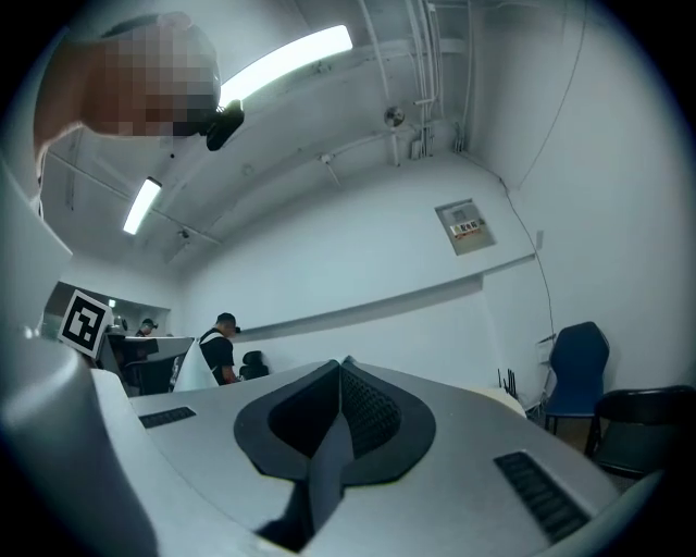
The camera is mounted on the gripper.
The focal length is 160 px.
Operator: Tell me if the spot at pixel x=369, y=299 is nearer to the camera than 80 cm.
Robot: no
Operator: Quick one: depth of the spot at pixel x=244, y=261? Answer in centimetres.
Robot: roughly 201.7 cm
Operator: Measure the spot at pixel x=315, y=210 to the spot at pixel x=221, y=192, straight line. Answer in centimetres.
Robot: roughly 136.5 cm
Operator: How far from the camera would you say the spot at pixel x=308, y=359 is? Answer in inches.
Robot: roughly 61.8 in
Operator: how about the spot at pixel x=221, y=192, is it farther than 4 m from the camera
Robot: no
